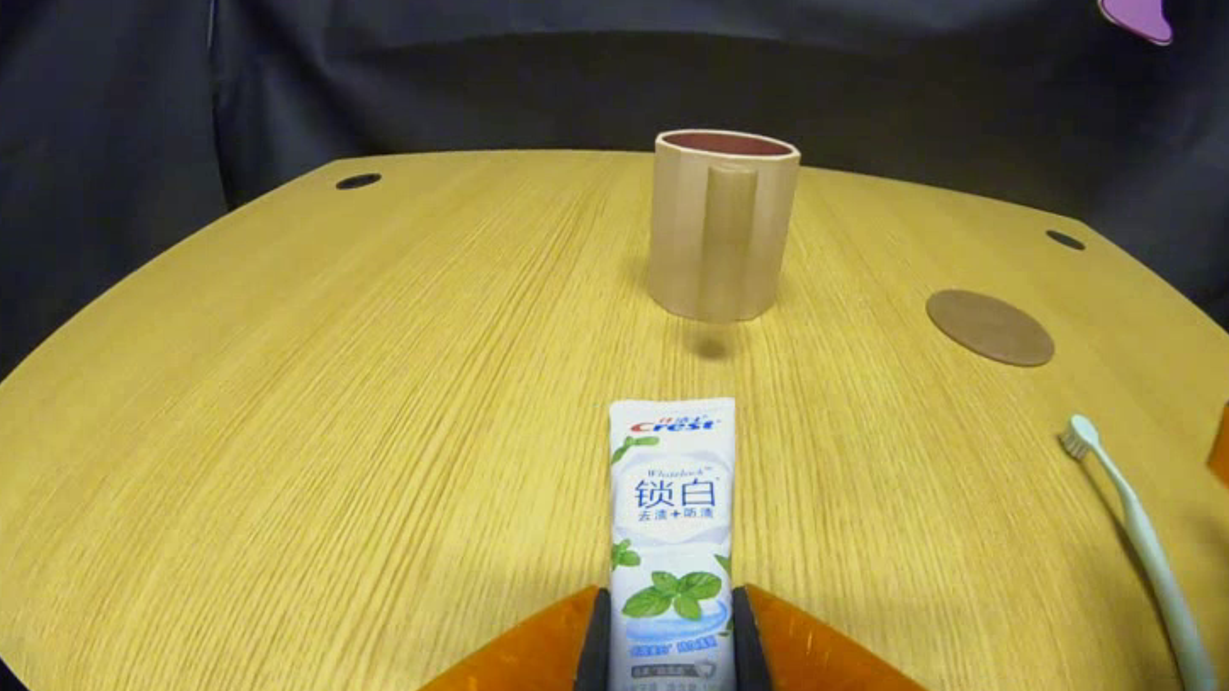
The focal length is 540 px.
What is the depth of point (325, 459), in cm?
17.1
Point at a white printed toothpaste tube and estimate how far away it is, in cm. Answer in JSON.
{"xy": [669, 554], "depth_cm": 12.9}
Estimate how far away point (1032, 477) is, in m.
0.189
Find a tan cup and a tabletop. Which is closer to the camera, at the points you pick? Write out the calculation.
Tan cup: pixel (720, 223), depth ~ 22.7 cm
Tabletop: pixel (325, 435), depth ~ 18.1 cm
Compare the depths: 18.1 < 22.7
Closer: tabletop
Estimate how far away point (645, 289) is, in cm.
29.1
